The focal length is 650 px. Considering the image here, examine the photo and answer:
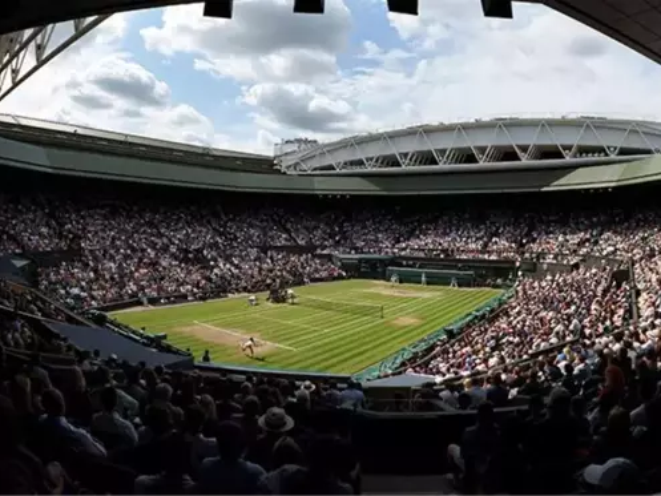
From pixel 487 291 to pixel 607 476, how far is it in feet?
147

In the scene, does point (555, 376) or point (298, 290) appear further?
point (298, 290)

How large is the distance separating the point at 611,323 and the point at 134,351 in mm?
15622

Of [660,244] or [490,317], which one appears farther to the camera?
[660,244]

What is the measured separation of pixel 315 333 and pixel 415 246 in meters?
29.5

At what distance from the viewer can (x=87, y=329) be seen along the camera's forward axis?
19976 millimetres

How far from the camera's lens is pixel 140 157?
2262 inches

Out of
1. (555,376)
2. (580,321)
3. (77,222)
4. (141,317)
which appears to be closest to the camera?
(555,376)

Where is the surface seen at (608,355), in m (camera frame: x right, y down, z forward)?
(5.31, 2.06, 12.22)

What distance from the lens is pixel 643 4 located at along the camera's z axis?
10.6 meters

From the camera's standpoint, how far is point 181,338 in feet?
106

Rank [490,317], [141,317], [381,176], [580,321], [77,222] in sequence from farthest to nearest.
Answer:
[381,176], [77,222], [141,317], [490,317], [580,321]

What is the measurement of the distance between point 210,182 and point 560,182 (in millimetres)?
30766

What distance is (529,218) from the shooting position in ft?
199

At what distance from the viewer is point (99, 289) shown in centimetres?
4214

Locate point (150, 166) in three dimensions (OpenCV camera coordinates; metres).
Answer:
(-14.81, -6.71, 54.50)

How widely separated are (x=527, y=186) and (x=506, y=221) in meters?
5.32

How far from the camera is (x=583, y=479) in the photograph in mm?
5067

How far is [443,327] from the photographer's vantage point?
33.6 metres

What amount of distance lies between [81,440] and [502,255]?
167ft

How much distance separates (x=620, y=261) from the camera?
38.1 metres

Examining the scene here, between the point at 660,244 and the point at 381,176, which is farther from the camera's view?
the point at 381,176

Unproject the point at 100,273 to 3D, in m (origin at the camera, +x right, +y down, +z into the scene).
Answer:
(-15.49, 1.70, 44.62)
